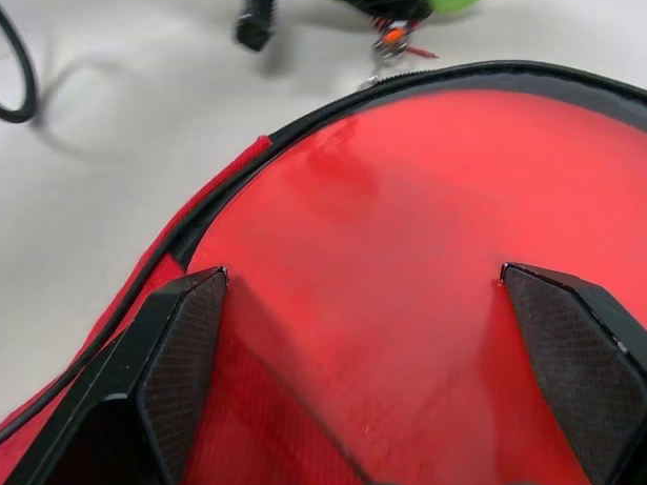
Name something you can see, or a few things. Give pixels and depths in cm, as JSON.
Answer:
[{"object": "table tennis paddle", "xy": [411, 256], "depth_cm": 10.7}]

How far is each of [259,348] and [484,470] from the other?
0.173 ft

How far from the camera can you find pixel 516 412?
3.40 inches

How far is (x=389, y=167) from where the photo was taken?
121mm

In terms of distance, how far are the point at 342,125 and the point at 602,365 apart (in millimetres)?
93

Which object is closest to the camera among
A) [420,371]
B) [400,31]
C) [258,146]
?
[420,371]

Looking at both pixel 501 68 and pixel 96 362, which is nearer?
pixel 96 362

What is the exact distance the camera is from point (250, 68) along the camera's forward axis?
19.0cm

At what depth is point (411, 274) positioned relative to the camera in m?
0.105

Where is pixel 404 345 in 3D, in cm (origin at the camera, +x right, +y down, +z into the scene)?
(1.9, 2.4, 9.6)

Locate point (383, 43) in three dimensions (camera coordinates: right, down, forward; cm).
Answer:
(2.8, -9.2, 19.1)

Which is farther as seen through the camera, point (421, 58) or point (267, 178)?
point (421, 58)

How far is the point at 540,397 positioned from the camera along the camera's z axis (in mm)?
87

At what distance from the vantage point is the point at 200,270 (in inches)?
3.76

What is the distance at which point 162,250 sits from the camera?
0.360 ft

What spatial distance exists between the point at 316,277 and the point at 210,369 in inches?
1.30

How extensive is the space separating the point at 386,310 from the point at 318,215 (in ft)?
0.105

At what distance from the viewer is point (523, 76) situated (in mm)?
142
